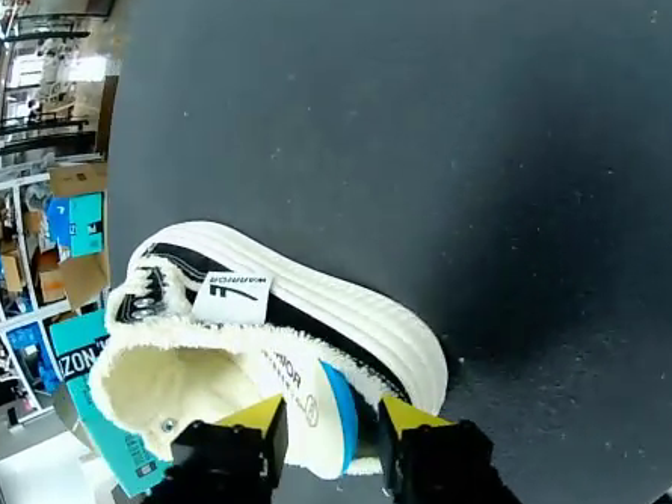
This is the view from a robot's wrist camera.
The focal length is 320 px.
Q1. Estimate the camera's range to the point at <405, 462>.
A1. It's about 2.7 in away.

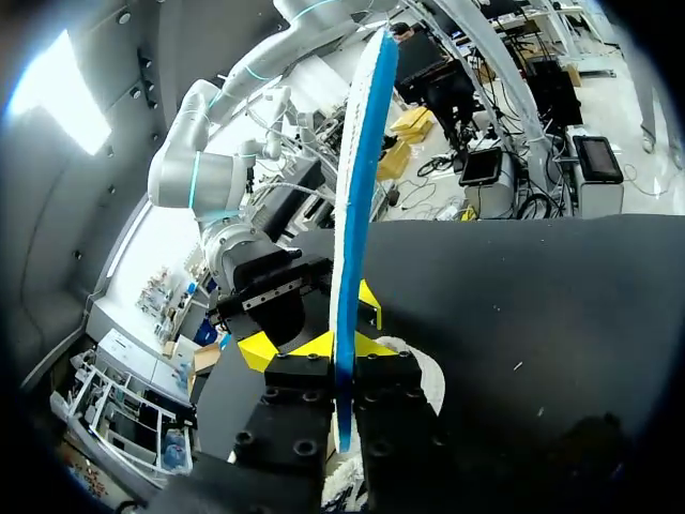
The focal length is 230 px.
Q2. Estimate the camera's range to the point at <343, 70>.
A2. It's about 177.4 in away.

